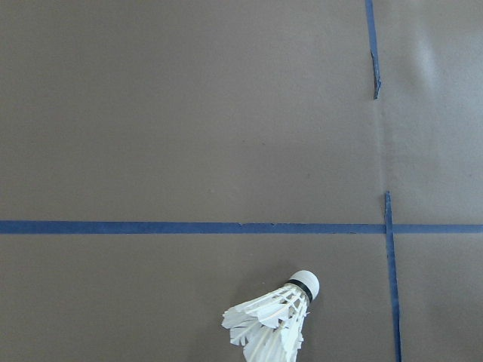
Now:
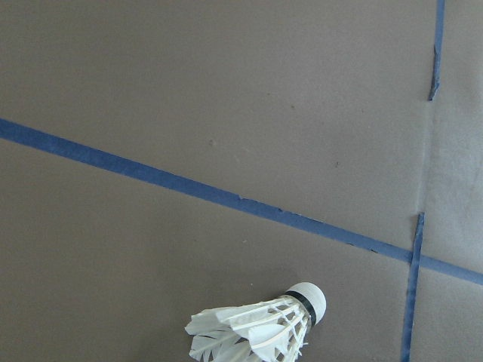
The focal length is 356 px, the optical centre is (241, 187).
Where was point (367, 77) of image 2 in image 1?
[317, 98]
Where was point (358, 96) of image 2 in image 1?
[313, 117]
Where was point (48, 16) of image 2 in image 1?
[77, 140]
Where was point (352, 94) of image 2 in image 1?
[308, 117]
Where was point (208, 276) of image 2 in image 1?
[231, 285]
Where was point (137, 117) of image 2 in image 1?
[154, 190]
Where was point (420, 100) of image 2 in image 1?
[367, 101]
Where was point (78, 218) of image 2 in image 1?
[134, 271]
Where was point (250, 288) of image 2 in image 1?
[263, 286]
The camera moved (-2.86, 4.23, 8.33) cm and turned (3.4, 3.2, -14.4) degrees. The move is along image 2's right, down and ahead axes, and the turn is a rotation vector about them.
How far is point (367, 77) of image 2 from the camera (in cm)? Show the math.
In image 1: (317, 98)
Lens distortion: small
Without the rotation = (317, 98) rotated by (-3.4, -3.2, 14.4) degrees = (312, 139)
Parallax in y = 139 - 77 = 62 px
Pixels from centre = 139 - 187 = -48 px
Depth = (focal length * move down - pixels from centre * move ahead) / parallax = (356 * 4.23 - (-48) * 8.33) / 62 = (1505.88 - (-399.84)) / 62 = 1905.72 / 62 = 30.7 cm
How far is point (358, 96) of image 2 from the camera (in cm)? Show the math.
In image 1: (313, 117)
Lens distortion: small
Without the rotation = (313, 117) rotated by (-3.4, -3.2, 14.4) degrees = (304, 156)
Parallax in y = 156 - 96 = 60 px
Pixels from centre = 156 - 187 = -31 px
Depth = (focal length * move down - pixels from centre * move ahead) / parallax = (356 * 4.23 - (-31) * 8.33) / 60 = (1505.88 - (-258.23)) / 60 = 1764.11 / 60 = 29.4 cm
